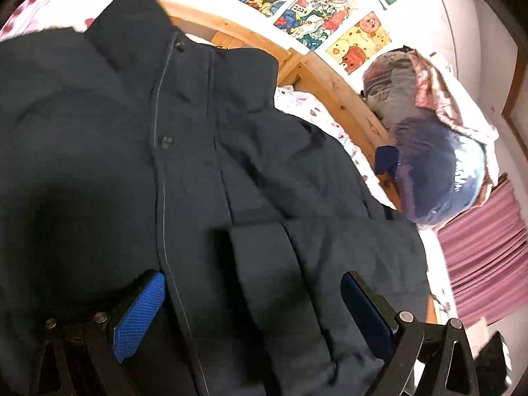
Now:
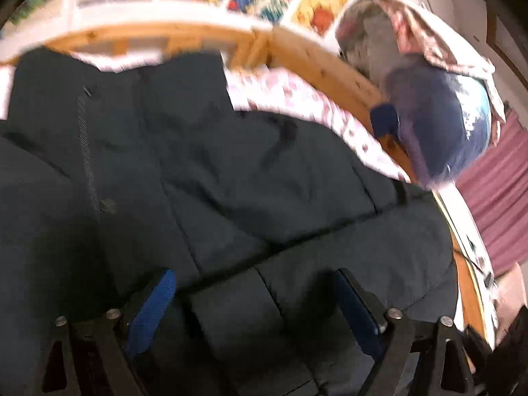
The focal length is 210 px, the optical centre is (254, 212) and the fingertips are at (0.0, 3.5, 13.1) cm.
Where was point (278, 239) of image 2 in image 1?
[297, 215]
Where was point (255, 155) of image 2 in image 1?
[290, 146]
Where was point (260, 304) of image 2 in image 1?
[284, 252]
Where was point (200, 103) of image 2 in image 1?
[258, 92]
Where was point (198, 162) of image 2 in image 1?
[247, 136]
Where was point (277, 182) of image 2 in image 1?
[303, 172]
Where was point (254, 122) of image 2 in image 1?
[293, 122]
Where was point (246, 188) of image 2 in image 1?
[280, 168]
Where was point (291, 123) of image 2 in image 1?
[320, 132]
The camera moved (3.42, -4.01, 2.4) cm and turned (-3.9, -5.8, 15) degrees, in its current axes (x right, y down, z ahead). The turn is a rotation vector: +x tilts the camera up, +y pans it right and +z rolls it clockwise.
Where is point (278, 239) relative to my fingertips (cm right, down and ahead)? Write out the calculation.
Same point in image 1: (297, 215)
Lens distortion: small
With the camera's turn undone = (297, 215) rotated by (3.9, 5.8, -15) degrees = (317, 186)
Disparity in y = 186 − 239 = -53 px
Pixels from centre = 186 − 212 = -26 px
Depth = (focal length × move down − pixels from centre × move ahead) ÷ disparity = (210 × (-4.01) − (-26) × 2.4) ÷ (-53) = (-842.1 − (-62.4)) ÷ (-53) = -779.7 ÷ (-53) = 14.7 cm
Right of the camera = (x − centre x) × depth ÷ focal length = (278 − 254) × 14.7 ÷ 210 = 1.7 cm
Down from the camera = (y − centre y) × depth ÷ focal length = (239 − 212) × 14.7 ÷ 210 = 1.9 cm
Offset = (right, down, depth) − fingertips = (1.7, 1.9, 14.7) − (0.0, 3.5, 13.1) = (1.7, -1.6, 1.6) cm
Between the fingers? no
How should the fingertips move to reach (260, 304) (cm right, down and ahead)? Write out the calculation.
Same point in image 1: (284, 252)
Lens distortion: small
With the camera's turn undone = (284, 252) rotated by (3.9, 5.8, -15) degrees = (313, 226)
Disparity in y = 226 − 304 = -78 px
Pixels from centre = 226 − 212 = 14 px
Depth = (focal length × move down − pixels from centre × move ahead) ÷ disparity = (210 × (-4.01) − 14 × 2.4) ÷ (-78) = (-842.1 − 33.6) ÷ (-78) = -875.7 ÷ (-78) = 11.2 cm
Right of the camera ≈ 0.4 cm
Down from the camera ≈ 5.2 cm
Offset = (right, down, depth) − fingertips = (0.4, 5.2, 11.2) − (0.0, 3.5, 13.1) = (0.4, 1.7, -1.9) cm
Between the fingers? maybe
